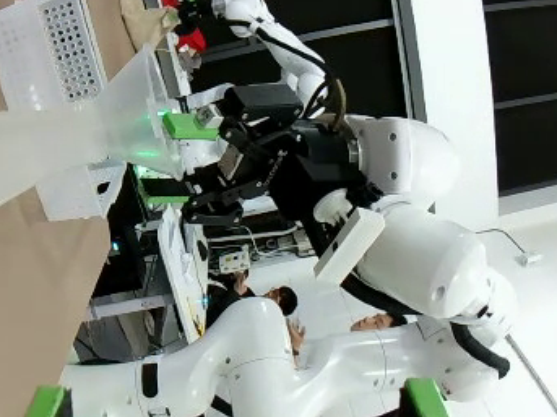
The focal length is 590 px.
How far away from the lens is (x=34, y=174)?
0.405 metres

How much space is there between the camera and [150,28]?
92.10 inches

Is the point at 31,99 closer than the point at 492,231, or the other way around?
the point at 31,99

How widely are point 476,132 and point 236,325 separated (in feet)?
13.826

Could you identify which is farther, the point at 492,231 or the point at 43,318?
the point at 492,231

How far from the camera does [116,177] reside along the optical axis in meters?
0.824

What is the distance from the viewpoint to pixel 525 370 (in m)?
3.521

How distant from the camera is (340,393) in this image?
0.864 m

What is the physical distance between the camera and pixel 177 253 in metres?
2.208

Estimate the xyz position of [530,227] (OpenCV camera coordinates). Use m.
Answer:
(2.238, 0.157, 4.900)

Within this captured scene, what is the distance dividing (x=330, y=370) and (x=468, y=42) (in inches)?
160.89

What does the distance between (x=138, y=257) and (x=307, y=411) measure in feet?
7.076

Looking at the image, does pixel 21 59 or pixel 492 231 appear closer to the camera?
pixel 21 59

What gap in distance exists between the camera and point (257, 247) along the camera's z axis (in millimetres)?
5398

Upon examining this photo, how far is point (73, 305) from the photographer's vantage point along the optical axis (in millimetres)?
720

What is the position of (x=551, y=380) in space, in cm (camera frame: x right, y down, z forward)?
(175.9, 107.6, 337.6)

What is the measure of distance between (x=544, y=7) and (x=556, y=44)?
0.354 metres

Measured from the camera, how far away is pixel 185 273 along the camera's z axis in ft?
7.467

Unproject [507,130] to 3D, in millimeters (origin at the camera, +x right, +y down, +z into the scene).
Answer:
(2018, -693, 4890)

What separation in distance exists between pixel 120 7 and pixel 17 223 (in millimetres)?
1663

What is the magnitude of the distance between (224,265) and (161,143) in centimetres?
466.4
